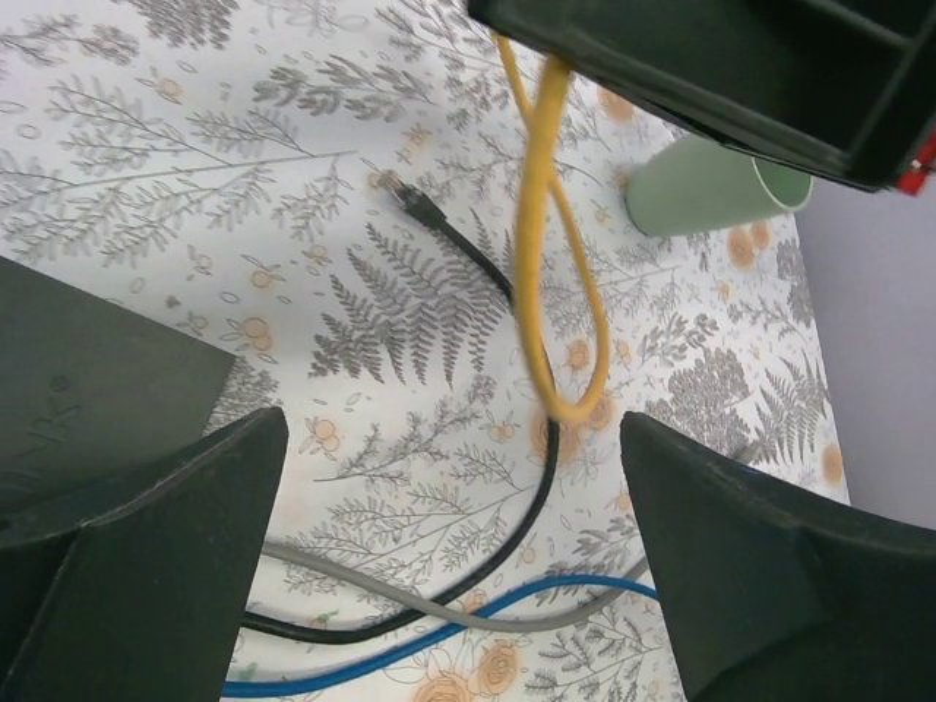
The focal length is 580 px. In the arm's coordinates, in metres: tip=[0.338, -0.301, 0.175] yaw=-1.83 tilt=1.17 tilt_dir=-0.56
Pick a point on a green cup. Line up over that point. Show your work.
Green cup: at (699, 186)
Spot straight below the gripper: (272, 446)
Gap right in the picture: about 0.241 m
Gap up in the picture: about 0.172 m
Picture right, in the arm's axes = (cos(yaw), sin(yaw)) = (cos(-1.83), sin(-1.83)) = (-0.256, -0.967)
Picture up, in the arm's axes = (-sin(yaw), cos(yaw)) = (0.967, -0.256)
Move = gap right * picture right + gap up * picture up = 0.241 * (-0.256, -0.967) + 0.172 * (0.967, -0.256) = (0.105, -0.277) m
Target = tip + move = (0.338, -0.301) + (0.105, -0.277) = (0.443, -0.578) m
Distance to move = sqrt(0.105^2 + (-0.277)^2) = 0.296 m
Lined up before moving (within 0.02 m)? 0.296 >= 0.02, so no
